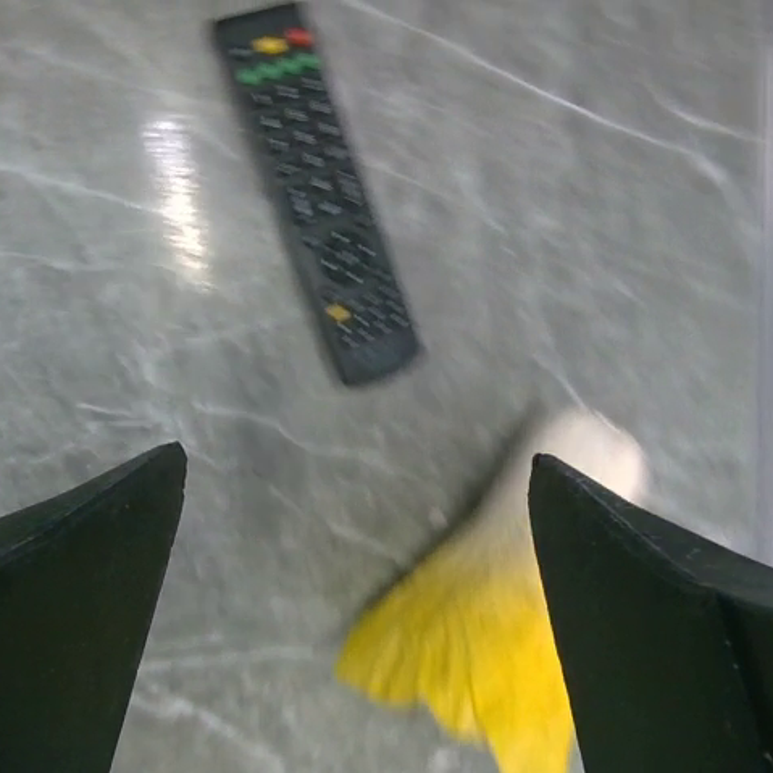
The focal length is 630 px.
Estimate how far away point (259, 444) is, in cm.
34.3
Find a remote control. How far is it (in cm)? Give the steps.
Location: (334, 239)
Edges: (276, 208), (361, 178)
Span in pixels = sqrt((361 - 276)^2 + (208 - 178)^2) = 90 px
Actual span: about 4.6 cm
Depth = focal length * actual span / span in pixels = 630 * 4.6 / 90 = 32.2 cm
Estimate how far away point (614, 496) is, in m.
0.11
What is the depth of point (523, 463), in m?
0.36
